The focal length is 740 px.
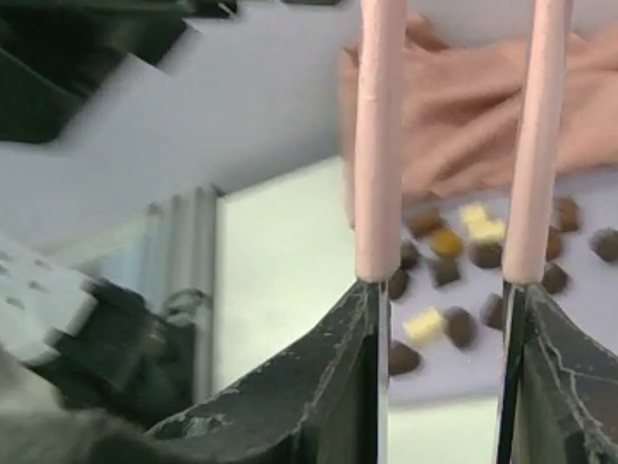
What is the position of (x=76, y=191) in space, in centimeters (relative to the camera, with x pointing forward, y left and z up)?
(92.4, 26.2, 4.8)

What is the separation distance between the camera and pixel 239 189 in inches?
36.84

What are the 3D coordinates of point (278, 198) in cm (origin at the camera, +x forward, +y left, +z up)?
(85.6, 3.0, 3.8)

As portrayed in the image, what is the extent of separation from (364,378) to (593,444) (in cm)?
4.6

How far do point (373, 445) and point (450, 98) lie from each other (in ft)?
2.145

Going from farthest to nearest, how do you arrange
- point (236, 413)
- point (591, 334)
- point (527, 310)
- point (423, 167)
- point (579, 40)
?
point (579, 40) → point (423, 167) → point (591, 334) → point (527, 310) → point (236, 413)

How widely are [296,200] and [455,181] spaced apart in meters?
0.207

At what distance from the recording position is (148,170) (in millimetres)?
910

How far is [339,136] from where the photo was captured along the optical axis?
89.0 centimetres

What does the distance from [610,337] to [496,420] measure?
0.110 metres

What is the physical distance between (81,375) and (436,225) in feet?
1.074

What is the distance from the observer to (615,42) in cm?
75.7

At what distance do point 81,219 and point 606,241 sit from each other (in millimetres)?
625

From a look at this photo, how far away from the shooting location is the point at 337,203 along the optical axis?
31.78 inches

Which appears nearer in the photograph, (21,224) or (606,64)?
(606,64)

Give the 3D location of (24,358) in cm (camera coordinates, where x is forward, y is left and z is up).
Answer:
(58.2, 19.8, -8.9)

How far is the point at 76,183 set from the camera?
3.007 feet

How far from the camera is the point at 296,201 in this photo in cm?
83.9

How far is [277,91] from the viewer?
0.849 meters

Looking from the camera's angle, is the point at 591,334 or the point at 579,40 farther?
the point at 579,40

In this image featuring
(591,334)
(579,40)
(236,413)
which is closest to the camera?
(236,413)

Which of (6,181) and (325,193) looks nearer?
(325,193)

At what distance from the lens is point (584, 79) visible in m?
0.690
